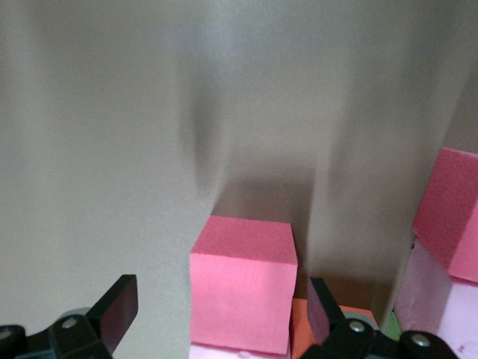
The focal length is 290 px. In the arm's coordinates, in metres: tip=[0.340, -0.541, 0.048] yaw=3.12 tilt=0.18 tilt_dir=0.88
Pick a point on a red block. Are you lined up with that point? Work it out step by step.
Red block: at (242, 289)
Going straight down, the gripper lands at: (223, 292)
Error right in the picture ≈ 0.011 m
Error up in the picture ≈ 0.005 m
Picture right, in the arm's axes = (cos(yaw), sin(yaw)) = (cos(3.12), sin(3.12)) = (-1.000, 0.022)
Picture up, in the arm's axes = (-sin(yaw), cos(yaw)) = (-0.022, -1.000)
Move = error right · picture right + error up · picture up = 0.011 · (-1.000, 0.022) + 0.005 · (-0.022, -1.000) = (-0.011, -0.005) m
Target = tip + move = (0.340, -0.541) + (-0.011, -0.005) = (0.329, -0.546) m
Distance to move = √((-0.011)² + (-0.005)²) = 0.012 m
Lined up (within 0.02 m)? 0.012 < 0.02, so yes
